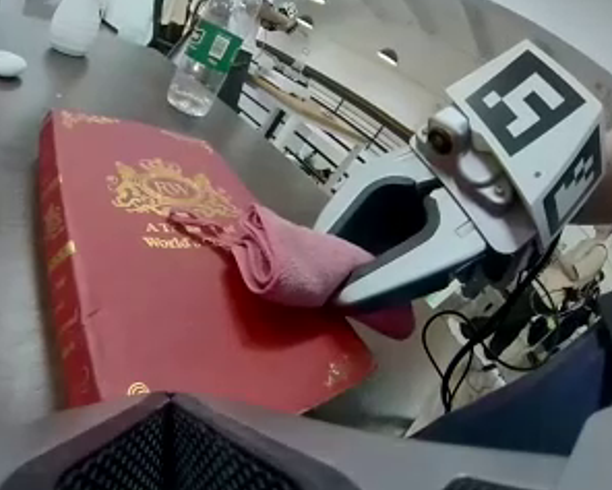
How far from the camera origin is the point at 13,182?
162mm

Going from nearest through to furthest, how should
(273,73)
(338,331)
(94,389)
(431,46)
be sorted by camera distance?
1. (94,389)
2. (338,331)
3. (273,73)
4. (431,46)

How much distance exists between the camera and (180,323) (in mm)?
133

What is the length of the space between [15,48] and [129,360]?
0.625m

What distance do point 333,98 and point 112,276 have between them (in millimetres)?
3268

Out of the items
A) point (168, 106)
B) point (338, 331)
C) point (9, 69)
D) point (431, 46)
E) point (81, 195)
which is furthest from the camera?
point (431, 46)

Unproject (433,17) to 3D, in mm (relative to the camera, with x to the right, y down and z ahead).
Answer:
(1872, -2839, 3744)

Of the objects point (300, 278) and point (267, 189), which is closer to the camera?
point (300, 278)

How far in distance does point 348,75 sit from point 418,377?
15.989 ft

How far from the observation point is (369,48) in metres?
4.216

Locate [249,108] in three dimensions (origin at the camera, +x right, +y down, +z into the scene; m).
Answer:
(-0.496, -1.367, 2.967)

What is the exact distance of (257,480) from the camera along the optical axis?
0.068 m

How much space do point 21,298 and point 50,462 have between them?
12.1 cm

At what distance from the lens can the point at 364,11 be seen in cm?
395.9

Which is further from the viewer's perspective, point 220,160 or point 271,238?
point 220,160

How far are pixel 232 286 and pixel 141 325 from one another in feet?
0.211

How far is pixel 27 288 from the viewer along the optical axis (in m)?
0.124

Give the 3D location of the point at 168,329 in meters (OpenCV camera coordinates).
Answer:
(-0.058, 0.039, 0.126)

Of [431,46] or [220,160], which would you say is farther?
[431,46]

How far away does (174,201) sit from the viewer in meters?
0.200

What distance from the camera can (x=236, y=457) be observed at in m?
0.073

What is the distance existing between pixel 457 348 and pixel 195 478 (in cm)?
48.5

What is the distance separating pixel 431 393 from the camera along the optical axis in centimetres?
33.9
